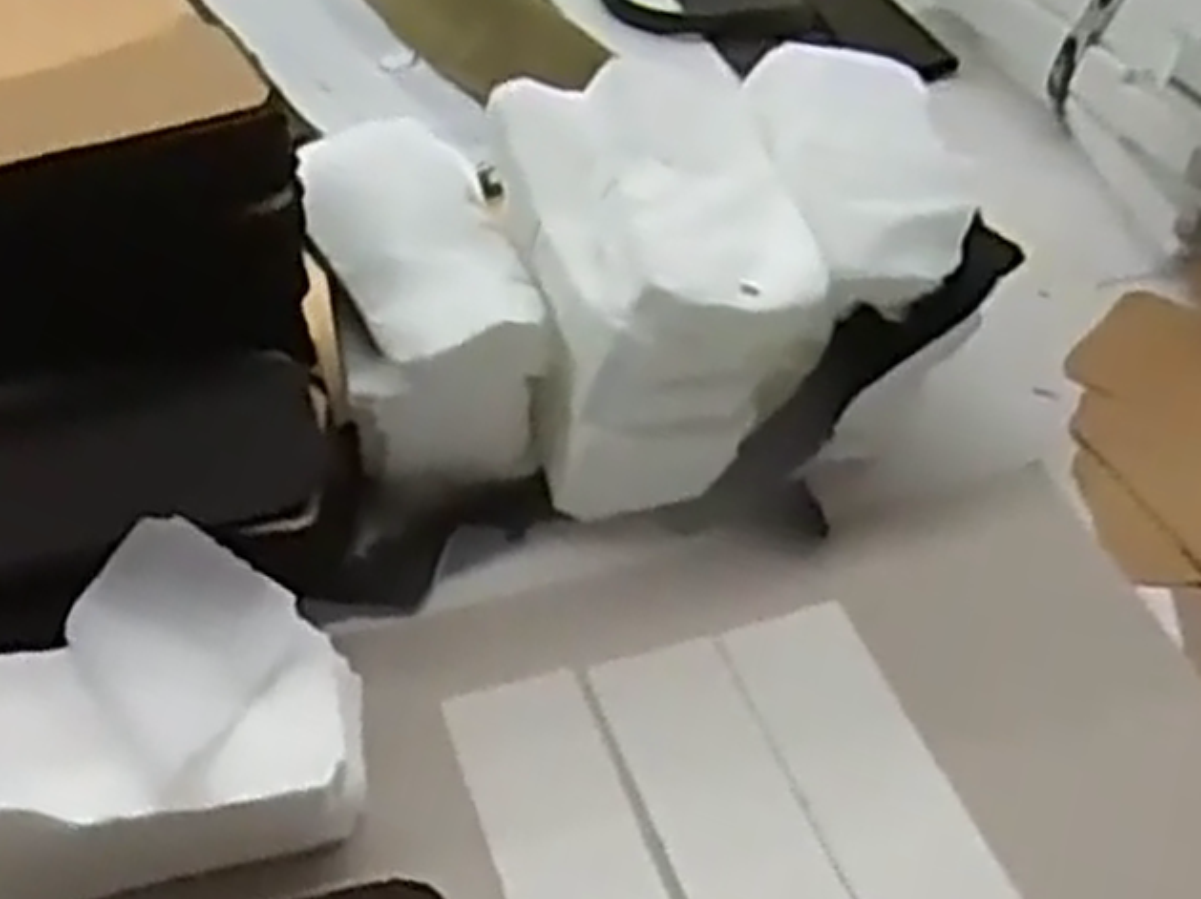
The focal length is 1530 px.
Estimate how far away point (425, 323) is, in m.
0.603
